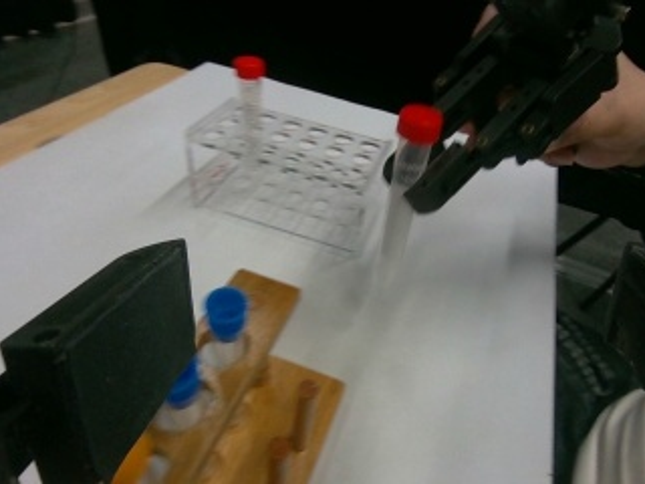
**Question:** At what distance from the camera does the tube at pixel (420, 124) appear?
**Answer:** 20.1 centimetres

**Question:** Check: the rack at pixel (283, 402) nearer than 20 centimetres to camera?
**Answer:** no

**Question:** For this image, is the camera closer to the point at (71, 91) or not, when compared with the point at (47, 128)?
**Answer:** no

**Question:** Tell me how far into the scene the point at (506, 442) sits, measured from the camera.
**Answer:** 25.7 centimetres

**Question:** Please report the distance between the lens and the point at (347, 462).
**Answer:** 24.4 centimetres

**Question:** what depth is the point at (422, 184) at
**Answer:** 22.2 centimetres

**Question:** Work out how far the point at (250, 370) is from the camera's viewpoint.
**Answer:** 18.9 centimetres

